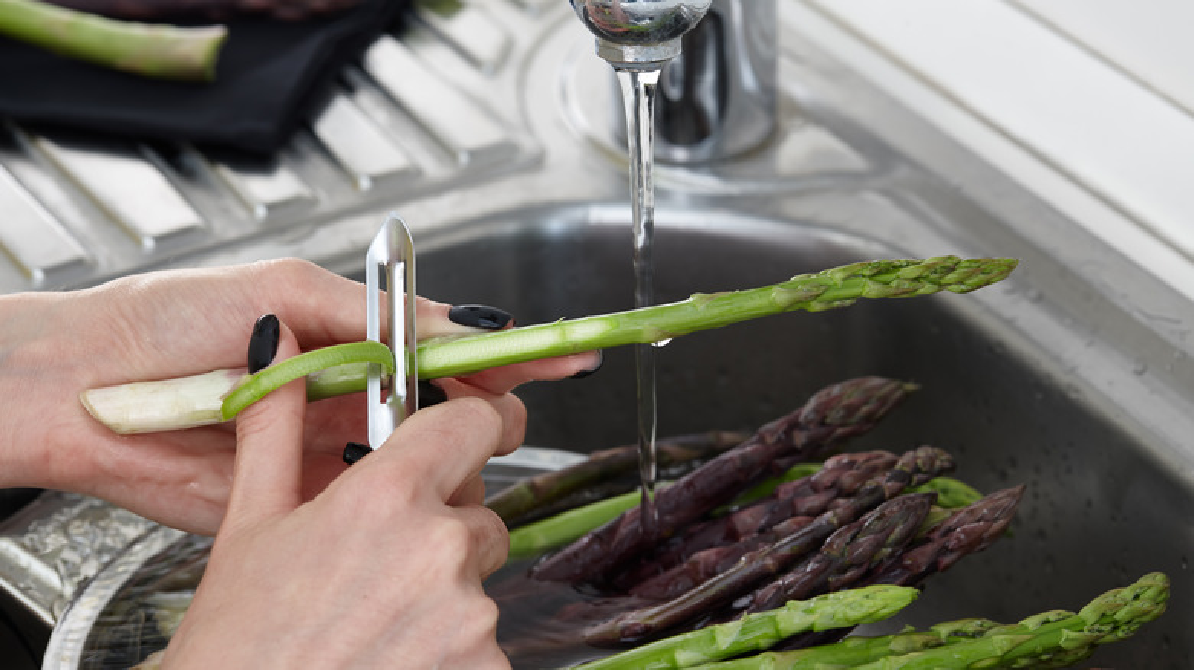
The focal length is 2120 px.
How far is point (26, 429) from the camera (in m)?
0.59
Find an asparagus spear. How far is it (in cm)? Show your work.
Position in the image: (588, 332)
Edges: (98, 416), (1009, 263)
Apparent size = sqrt((1009 - 98)**2 + (416 - 263)**2) = 924 px
True size ~ 24.7 cm
Distance from the camera = focal length * true size / apparent size = 2120 * 24.7 / 924 = 56.7 cm
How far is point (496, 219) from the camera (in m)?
0.73
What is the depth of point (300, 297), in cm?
58.8
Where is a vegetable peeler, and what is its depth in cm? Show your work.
Position in the image: (401, 326)
Edges: (380, 445), (392, 213)
Apparent size = sqrt((392 - 380)**2 + (445 - 213)**2) = 232 px
True size ~ 6.1 cm
Distance from the camera = focal length * true size / apparent size = 2120 * 6.1 / 232 = 55.7 cm
